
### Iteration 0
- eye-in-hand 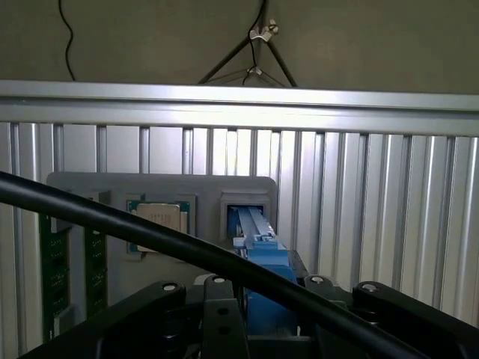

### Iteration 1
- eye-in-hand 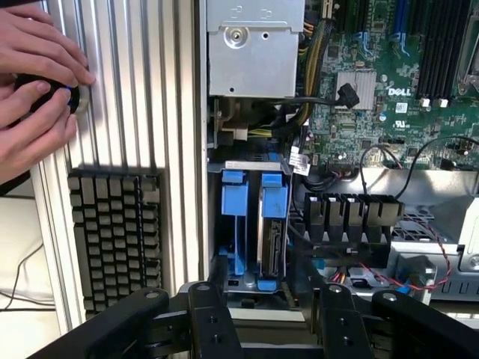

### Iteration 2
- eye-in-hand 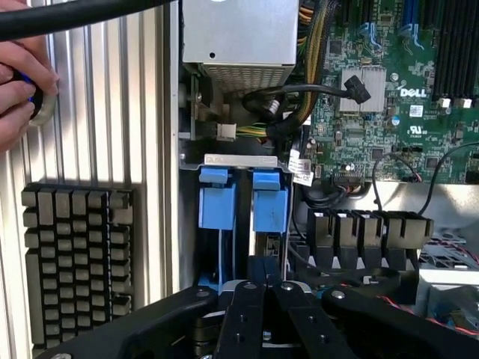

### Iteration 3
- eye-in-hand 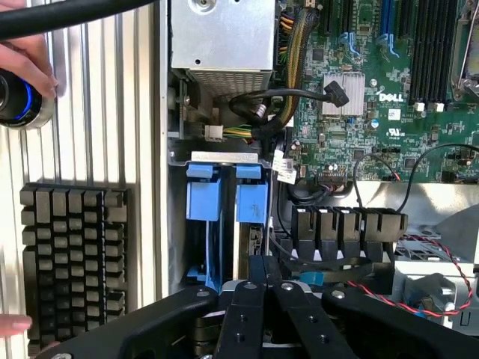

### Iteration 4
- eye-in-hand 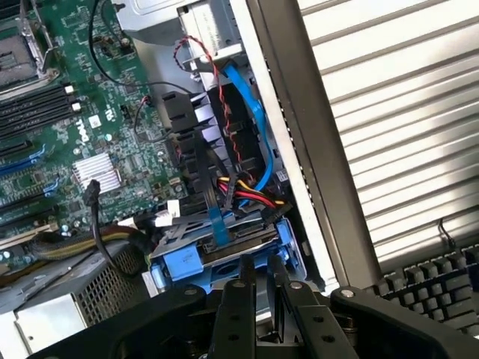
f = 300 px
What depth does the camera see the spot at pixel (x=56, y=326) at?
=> ~0.222 meters.
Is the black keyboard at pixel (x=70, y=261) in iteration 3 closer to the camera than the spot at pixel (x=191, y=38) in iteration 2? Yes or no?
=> No.
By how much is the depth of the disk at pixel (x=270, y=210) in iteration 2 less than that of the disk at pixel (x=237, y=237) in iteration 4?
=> 0.055 meters.
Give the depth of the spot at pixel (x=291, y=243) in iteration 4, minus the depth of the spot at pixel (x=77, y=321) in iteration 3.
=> -0.113 meters.
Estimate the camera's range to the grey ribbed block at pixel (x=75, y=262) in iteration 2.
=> ~0.333 meters.
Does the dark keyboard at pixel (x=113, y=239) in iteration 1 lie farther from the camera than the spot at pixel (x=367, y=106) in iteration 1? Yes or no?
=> Yes.
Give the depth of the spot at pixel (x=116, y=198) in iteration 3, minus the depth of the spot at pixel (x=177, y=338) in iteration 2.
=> 0.236 meters.
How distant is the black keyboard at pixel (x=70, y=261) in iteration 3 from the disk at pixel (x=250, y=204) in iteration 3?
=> ~0.268 meters.
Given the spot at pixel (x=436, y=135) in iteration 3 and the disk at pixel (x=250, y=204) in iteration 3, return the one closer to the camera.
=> The disk at pixel (x=250, y=204) in iteration 3.
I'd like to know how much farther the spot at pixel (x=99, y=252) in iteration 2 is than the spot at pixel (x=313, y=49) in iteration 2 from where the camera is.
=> ~0.103 meters.
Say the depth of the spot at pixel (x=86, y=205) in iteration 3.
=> ~0.336 meters.
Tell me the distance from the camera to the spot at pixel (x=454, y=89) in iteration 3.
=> ~0.318 meters.
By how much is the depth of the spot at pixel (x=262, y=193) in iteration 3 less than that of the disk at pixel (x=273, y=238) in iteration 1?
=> 0.063 meters.
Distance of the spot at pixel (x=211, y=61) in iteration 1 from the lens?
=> ~0.209 meters.
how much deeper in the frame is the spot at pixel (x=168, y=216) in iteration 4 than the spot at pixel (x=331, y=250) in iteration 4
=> ~0.085 meters.
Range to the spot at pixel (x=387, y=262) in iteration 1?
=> ~0.321 meters.
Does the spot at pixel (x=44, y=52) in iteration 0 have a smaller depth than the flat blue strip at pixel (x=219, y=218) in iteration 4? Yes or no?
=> No.
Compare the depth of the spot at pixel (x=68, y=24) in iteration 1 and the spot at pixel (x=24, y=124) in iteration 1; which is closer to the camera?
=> The spot at pixel (x=24, y=124) in iteration 1.
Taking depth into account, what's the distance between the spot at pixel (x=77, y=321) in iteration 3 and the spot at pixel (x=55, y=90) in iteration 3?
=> ~0.282 meters.
